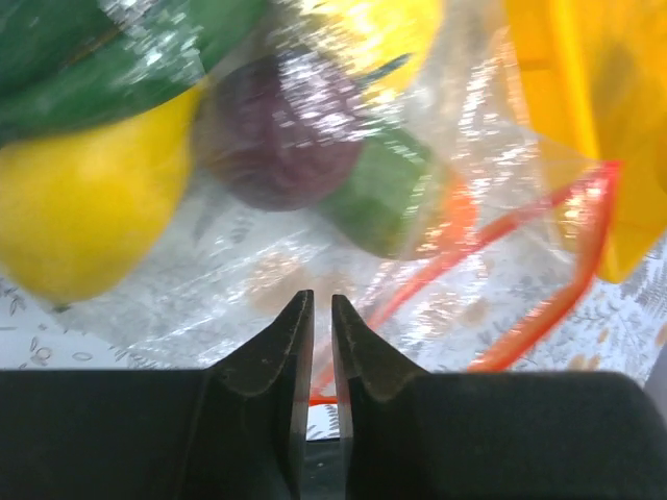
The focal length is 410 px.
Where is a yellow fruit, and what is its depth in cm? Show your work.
Location: (89, 198)
Edge pixels: (86, 132), (128, 271)
Size in pixels = √((128 − 86)² + (271 − 132)²) = 145 px
Actual size ≈ 5.0 cm
Depth = focal length × actual size / size in pixels = 410 × 5.0 / 145 = 14.1 cm
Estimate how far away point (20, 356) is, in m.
0.190
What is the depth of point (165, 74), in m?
0.129
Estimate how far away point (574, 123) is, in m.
0.240
